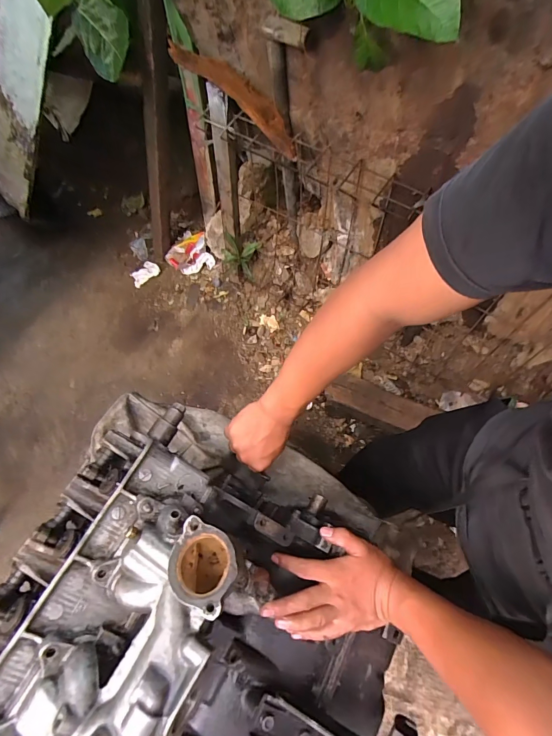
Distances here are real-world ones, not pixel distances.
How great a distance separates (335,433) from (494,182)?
3.635 ft

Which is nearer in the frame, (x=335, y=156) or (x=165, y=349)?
(x=335, y=156)

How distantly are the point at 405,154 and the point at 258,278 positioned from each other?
2.290ft

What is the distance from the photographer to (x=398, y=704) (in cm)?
99.3

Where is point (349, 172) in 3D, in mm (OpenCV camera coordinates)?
(178, -473, 897)

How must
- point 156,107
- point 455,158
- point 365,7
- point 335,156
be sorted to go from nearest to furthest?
point 365,7 → point 455,158 → point 335,156 → point 156,107

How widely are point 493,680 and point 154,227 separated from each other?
1643 millimetres

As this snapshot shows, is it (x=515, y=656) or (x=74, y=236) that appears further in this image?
(x=74, y=236)

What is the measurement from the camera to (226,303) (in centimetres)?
143.5

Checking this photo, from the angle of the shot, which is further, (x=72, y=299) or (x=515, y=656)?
(x=72, y=299)

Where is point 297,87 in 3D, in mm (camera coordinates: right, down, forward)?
(47, -614, 811)

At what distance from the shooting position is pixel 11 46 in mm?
1172

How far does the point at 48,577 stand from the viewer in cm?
38.9

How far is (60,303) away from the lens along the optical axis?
146.3 cm

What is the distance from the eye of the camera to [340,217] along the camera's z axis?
1.063 m

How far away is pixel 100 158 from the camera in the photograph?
181.0 centimetres

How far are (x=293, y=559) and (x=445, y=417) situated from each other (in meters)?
0.384

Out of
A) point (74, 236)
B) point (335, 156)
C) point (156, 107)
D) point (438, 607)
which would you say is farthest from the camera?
point (74, 236)

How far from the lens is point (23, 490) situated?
1152 mm

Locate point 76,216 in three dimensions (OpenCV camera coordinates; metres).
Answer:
(-0.868, -0.657, 1.609)

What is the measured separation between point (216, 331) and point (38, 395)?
0.647 meters

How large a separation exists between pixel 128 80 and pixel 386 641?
1.563 meters

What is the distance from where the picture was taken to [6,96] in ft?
4.110
